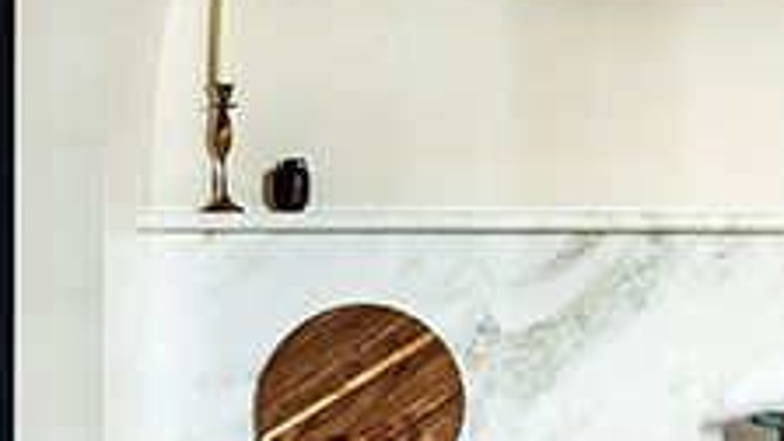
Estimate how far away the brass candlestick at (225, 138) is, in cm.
508.6
